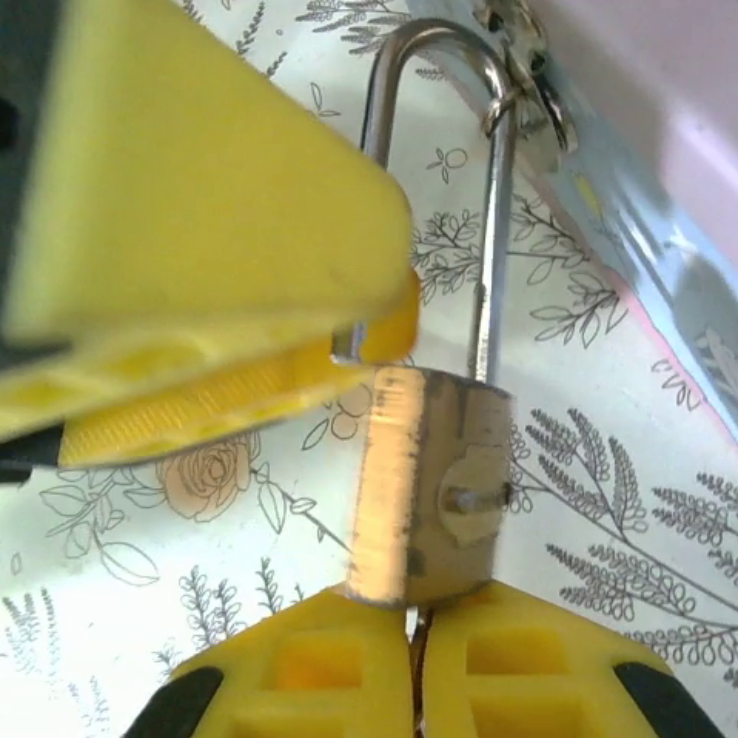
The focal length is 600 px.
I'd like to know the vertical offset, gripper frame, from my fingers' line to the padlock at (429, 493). up 3.1 cm
